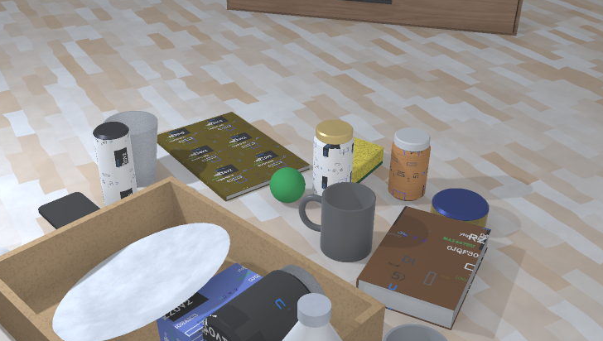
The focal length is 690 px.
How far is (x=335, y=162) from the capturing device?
105.5 centimetres

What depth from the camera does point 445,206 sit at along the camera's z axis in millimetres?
1045

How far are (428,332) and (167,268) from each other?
0.339 m

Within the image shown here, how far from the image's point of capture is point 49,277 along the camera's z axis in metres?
0.920

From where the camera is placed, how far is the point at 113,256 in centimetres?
95.6

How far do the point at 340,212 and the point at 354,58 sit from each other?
761 millimetres

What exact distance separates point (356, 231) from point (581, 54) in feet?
3.245

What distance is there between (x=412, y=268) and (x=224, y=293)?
0.265 metres

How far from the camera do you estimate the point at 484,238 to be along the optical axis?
980 millimetres

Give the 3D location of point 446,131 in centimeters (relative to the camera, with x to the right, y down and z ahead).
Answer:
(27.6, -7.5, 132.5)

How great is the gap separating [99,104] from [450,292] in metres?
0.843

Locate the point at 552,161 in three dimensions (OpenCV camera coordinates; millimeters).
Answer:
(442, -15, 1232)

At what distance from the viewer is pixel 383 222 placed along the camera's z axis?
1.068 m

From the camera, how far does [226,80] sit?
1511 millimetres

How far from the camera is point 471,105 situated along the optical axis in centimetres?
142.1

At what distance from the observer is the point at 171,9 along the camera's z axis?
1913 millimetres

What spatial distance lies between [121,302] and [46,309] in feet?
0.380

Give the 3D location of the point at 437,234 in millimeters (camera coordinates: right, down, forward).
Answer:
(193, 91, 986)
